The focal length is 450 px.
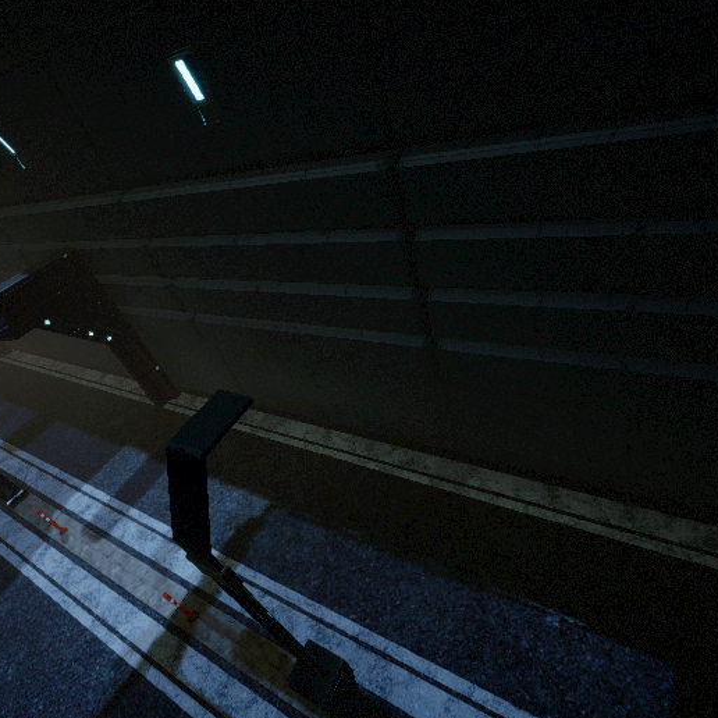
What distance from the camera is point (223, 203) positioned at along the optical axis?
7270 mm

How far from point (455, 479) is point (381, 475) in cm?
152

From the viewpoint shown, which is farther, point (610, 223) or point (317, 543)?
point (317, 543)

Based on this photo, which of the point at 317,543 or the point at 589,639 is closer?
the point at 589,639

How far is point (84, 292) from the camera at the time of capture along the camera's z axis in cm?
1097

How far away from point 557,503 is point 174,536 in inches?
268

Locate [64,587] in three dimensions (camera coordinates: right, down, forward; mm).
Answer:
(-6205, 4838, 9246)

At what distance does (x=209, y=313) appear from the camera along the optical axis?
9.74 meters

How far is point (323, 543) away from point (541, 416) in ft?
15.1

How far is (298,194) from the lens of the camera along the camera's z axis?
6.40 meters

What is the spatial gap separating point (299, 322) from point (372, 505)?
3865 mm

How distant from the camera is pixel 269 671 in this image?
689 centimetres

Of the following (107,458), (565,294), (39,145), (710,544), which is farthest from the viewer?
(107,458)

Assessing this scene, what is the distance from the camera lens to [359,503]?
886cm

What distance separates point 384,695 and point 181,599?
4.23 metres

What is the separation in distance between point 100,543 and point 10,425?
8.20 m

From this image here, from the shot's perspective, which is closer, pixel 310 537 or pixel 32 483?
pixel 310 537

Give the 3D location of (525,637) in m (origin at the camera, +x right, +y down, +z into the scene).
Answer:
(2.41, 4.04, 6.33)

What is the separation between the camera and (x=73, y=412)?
14580 millimetres

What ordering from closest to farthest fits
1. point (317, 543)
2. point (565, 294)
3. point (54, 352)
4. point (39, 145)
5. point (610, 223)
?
point (610, 223), point (565, 294), point (317, 543), point (39, 145), point (54, 352)

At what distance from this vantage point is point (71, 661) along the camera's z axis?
794 centimetres

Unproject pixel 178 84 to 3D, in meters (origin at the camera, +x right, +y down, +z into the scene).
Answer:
(-2.55, -3.89, 6.42)

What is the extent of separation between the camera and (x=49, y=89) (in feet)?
25.6
